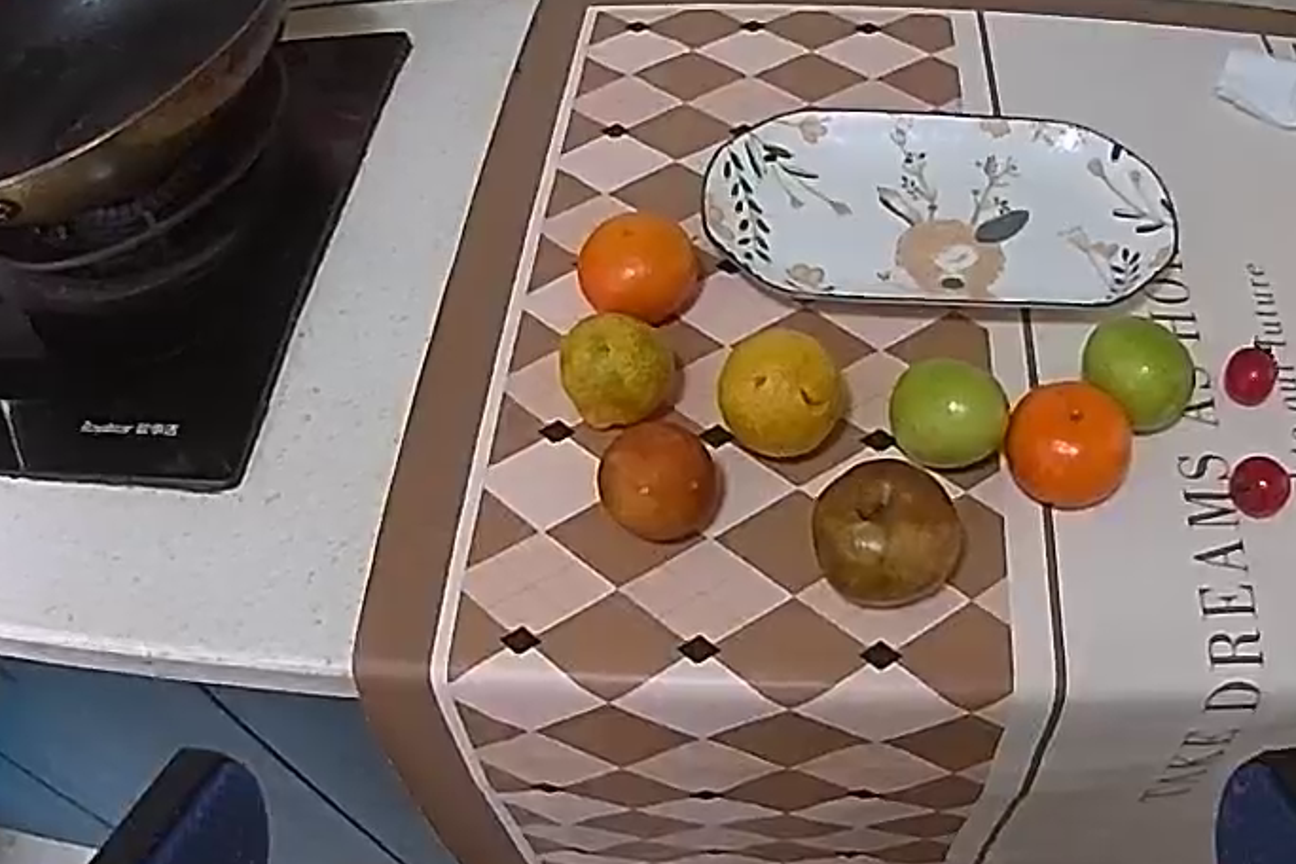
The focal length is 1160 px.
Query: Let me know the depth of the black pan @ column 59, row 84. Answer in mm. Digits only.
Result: 708
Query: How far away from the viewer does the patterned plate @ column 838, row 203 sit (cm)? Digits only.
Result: 69.1
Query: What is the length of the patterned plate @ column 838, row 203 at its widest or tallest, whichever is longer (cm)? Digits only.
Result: 28.3
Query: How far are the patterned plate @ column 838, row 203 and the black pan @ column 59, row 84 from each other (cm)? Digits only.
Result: 55.9
